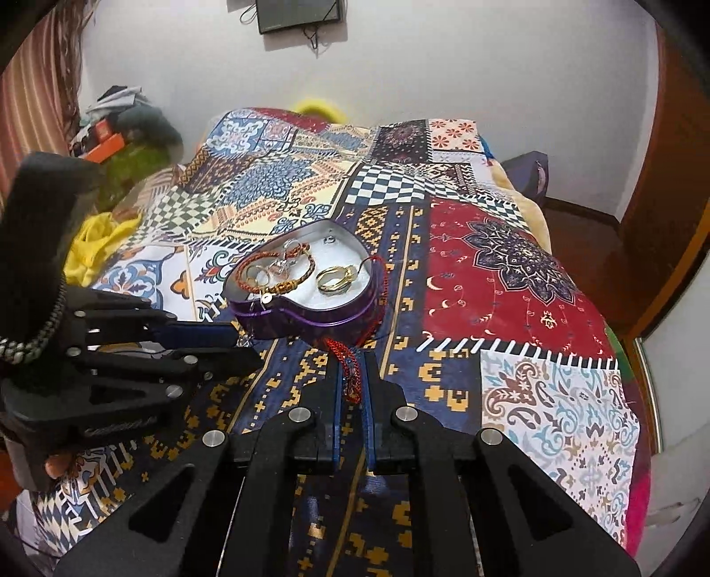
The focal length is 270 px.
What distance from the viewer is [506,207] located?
1.137 feet

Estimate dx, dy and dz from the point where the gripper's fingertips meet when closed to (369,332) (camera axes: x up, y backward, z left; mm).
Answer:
(14, -31, -13)

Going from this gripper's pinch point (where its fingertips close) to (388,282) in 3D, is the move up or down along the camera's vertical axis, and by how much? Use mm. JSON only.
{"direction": "up", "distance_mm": 45}

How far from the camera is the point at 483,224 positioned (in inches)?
9.06

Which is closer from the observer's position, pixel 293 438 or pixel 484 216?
pixel 293 438

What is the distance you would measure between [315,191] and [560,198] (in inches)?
68.33

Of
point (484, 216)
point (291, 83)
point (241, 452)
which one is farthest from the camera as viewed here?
point (291, 83)

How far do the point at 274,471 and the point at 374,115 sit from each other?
144.5cm

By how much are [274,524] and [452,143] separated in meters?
0.696

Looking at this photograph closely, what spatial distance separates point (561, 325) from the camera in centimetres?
14.5

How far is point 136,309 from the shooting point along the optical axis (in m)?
0.137

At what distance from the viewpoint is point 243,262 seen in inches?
6.94

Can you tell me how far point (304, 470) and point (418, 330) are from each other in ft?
0.363

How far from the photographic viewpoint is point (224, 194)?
0.333 metres

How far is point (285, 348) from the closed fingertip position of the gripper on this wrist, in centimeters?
5.1

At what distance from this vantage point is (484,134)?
1.103m

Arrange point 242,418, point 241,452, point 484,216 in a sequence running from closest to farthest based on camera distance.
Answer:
point 241,452 → point 242,418 → point 484,216

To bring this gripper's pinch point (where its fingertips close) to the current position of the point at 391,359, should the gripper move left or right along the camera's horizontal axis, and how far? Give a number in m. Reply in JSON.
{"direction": "right", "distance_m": 0.023}

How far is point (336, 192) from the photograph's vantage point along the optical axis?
28.9 centimetres

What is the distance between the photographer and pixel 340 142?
609 millimetres

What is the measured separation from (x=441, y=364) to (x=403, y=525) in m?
0.084

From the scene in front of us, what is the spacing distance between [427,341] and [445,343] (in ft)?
0.035

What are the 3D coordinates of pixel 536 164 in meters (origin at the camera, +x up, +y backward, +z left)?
(0.614, -0.956, -0.898)

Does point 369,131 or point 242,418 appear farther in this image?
point 369,131

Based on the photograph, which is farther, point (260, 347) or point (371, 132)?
point (371, 132)

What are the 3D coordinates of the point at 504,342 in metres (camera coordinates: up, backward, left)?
(-0.028, -0.139, -0.092)

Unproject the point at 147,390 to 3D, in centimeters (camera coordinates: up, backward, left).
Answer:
(-3.9, -8.4, 8.0)
